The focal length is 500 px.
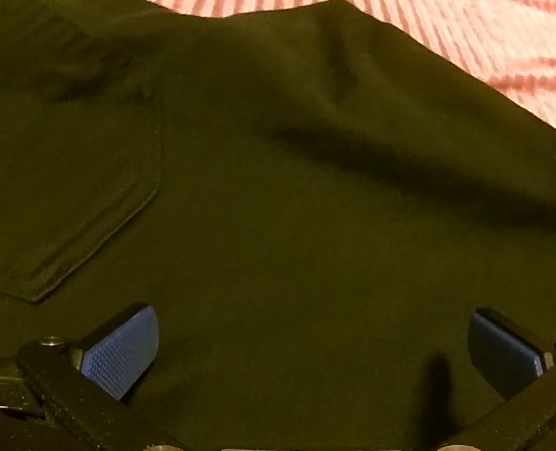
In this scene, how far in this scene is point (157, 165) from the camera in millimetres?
178

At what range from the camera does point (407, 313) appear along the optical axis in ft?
0.555

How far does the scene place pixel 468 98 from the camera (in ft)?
0.721

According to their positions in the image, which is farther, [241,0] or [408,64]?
[241,0]

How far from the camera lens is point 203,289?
0.160m

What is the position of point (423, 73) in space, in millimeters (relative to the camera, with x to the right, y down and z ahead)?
(68, -71, 222)

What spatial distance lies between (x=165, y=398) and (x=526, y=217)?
0.515ft

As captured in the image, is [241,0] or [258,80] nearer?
[258,80]

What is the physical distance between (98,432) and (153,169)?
0.121 meters

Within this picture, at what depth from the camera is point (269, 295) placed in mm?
164

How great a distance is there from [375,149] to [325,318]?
0.073 meters

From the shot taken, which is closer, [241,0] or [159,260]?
[159,260]

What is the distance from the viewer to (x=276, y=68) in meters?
0.205

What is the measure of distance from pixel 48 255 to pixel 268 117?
0.098m

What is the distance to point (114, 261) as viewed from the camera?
0.158 meters

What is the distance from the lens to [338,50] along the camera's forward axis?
0.220m

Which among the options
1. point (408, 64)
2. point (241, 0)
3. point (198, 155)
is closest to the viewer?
point (198, 155)

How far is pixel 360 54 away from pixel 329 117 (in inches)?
1.74

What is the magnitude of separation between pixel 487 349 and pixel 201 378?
3.22 inches

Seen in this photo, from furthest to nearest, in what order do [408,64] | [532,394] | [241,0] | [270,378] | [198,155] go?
[241,0], [408,64], [198,155], [270,378], [532,394]

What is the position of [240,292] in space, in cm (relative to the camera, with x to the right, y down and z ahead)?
(-1.2, 2.2, 16.3)

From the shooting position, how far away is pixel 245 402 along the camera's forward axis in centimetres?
14.5

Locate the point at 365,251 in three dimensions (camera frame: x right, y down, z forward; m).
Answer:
(0.031, 0.009, 0.179)
